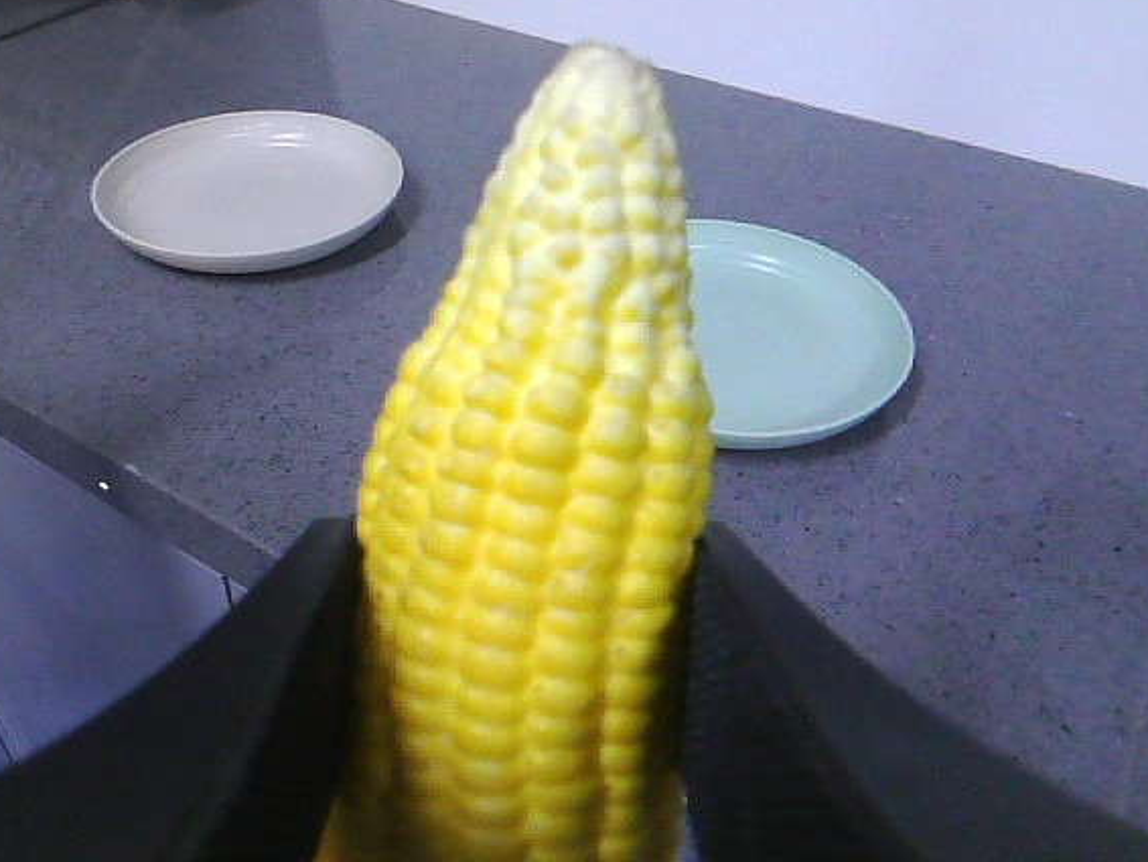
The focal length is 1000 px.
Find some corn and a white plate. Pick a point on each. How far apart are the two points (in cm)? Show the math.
Corn: at (538, 465), depth: about 10.0 cm
White plate: at (242, 191), depth: about 72.1 cm
Gap in the image plane: about 24.1 cm
Depth gap = 72.1 - 10.0 = 62.1 cm
Distance = sqrt(gap in the image plane^2 + depth gap^2) = sqrt(24.1^2 + 62.1^2) = 66.6 cm
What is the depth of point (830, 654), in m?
0.09
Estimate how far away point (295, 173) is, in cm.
74.1
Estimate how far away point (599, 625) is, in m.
0.10
